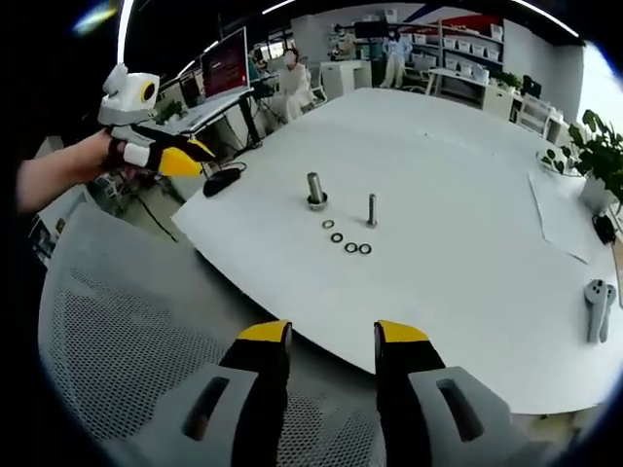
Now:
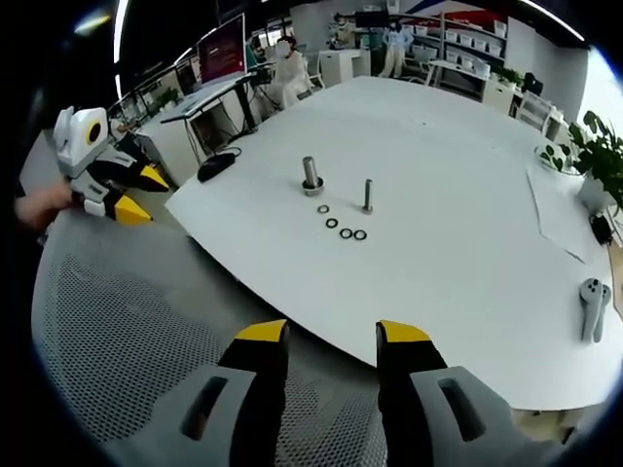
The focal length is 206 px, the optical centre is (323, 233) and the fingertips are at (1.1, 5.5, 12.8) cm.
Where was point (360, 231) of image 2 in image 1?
[365, 245]
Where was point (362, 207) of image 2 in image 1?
[366, 222]
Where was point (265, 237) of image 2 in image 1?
[270, 252]
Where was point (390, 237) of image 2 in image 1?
[394, 250]
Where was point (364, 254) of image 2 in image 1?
[368, 267]
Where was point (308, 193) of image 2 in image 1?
[313, 208]
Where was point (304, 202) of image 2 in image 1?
[309, 217]
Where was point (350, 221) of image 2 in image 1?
[355, 235]
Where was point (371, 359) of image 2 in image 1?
[370, 366]
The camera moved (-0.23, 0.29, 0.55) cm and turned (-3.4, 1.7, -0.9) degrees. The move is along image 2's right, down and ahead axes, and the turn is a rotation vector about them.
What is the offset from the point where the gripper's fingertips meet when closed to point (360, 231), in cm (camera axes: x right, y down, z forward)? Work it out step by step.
Match in image 1: (365, 245)
Lens distortion: small
Without the rotation = (365, 245) rotated by (3.4, -1.7, 0.9) degrees = (359, 233)
Shift in y = 233 - 231 = 2 px, too small to triangulate
Estimated depth ≈ 29.6 cm
Right of the camera = (x - centre x) * depth / focal length = (360 - 323) * 29.6 / 206 = 5.3 cm
Down from the camera = (y - centre y) * depth / focal length = (231 - 233) * 29.6 / 206 = -0.3 cm
Offset = (right, down, depth) - fingertips = (5.3, -0.3, 29.6) - (1.1, 5.5, 12.8) = (4.2, -5.8, 16.8) cm
Would the fingertips close on that exact spot? no
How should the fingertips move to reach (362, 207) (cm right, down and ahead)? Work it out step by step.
Match in image 1: (366, 222)
Lens distortion: small
Without the rotation = (366, 222) rotated by (3.4, -1.7, 0.9) degrees = (360, 210)
Shift in y = 210 - 207 = 3 px, too small to triangulate
Estimated depth ≈ 32.1 cm
Right of the camera ≈ 6.2 cm
Down from the camera ≈ -4.2 cm
Offset = (right, down, depth) - fingertips = (6.2, -4.2, 32.1) - (1.1, 5.5, 12.8) = (5.1, -9.7, 19.3) cm
Would the fingertips close on that exact spot? no
